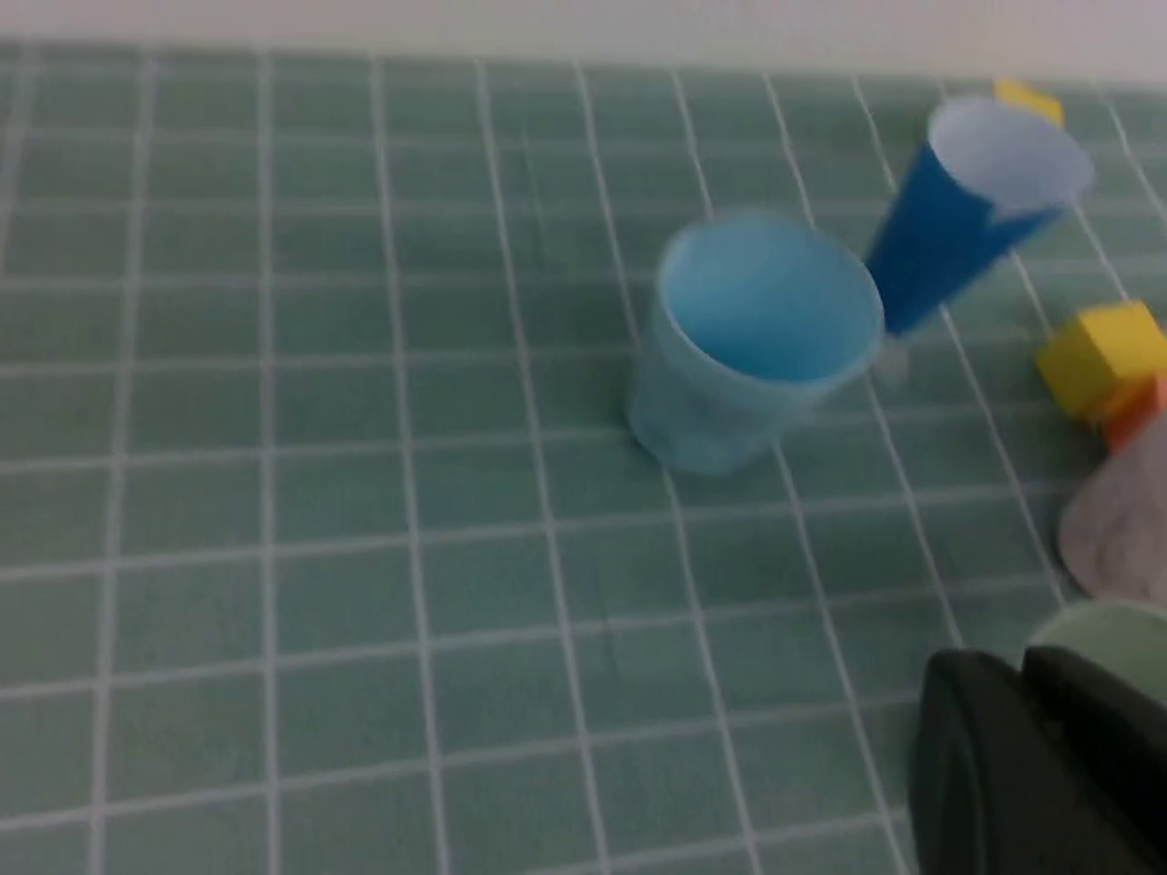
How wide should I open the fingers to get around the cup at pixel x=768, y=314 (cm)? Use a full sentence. To grasp the cup at pixel x=768, y=314, the gripper must open about 7.1 centimeters.
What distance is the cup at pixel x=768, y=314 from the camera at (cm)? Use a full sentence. The cup at pixel x=768, y=314 is at a depth of 41.7 centimeters.
